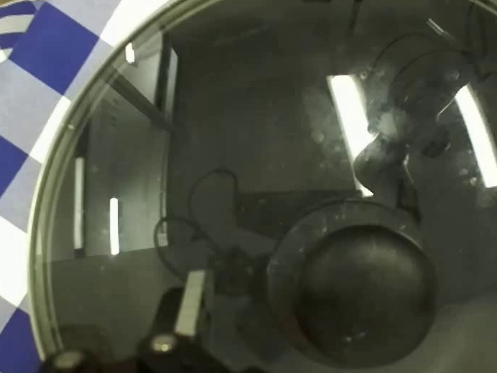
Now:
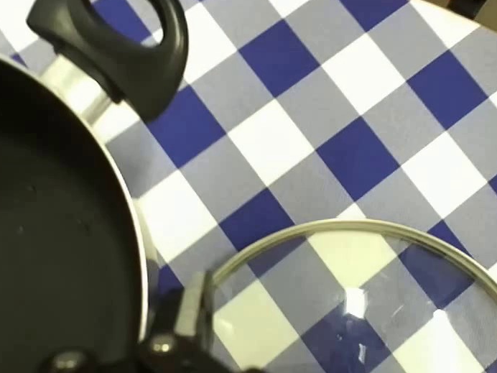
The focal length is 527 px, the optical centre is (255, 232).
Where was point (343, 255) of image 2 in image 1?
out of view
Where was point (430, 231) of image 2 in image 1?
out of view
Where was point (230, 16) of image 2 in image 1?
out of view
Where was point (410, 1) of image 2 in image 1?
out of view
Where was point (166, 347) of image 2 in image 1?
on the gripper
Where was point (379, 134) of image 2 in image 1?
out of view
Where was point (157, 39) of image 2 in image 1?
out of view
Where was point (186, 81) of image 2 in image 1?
out of view
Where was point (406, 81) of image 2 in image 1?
out of view
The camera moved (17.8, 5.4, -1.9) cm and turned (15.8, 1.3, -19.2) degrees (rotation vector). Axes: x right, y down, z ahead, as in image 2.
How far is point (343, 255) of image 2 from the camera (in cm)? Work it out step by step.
Match in image 1: out of view, so can't triangulate
Estimated depth ≈ 34.0 cm
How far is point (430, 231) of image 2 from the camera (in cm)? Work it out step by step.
Match in image 1: out of view, so can't triangulate
Estimated depth ≈ 34.5 cm
